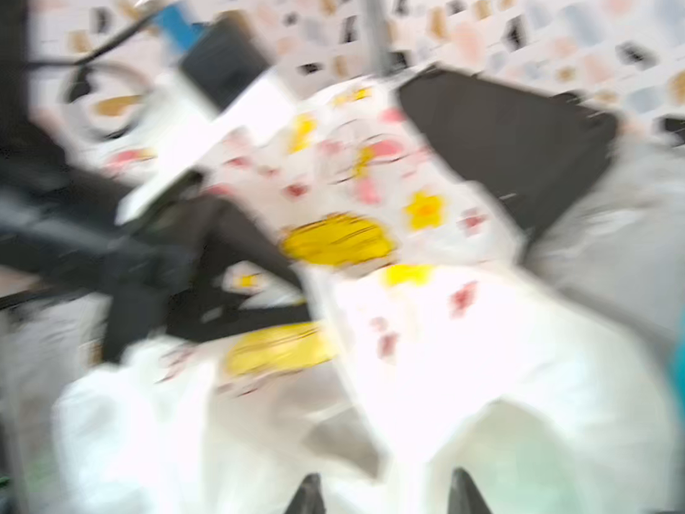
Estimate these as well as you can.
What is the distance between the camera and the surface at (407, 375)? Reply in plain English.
Maybe 196mm.
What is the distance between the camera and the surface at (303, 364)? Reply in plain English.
Maybe 256mm.
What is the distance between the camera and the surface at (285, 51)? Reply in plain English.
Maybe 715mm.
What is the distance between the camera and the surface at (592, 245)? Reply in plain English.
Maybe 386mm.
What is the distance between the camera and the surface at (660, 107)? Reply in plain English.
Maybe 461mm.
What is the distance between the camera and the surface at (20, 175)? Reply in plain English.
Maybe 195mm.
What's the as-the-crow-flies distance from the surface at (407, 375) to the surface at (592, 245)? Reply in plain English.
It comes to 294mm.
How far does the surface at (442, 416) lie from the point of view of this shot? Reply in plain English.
179mm, roughly.
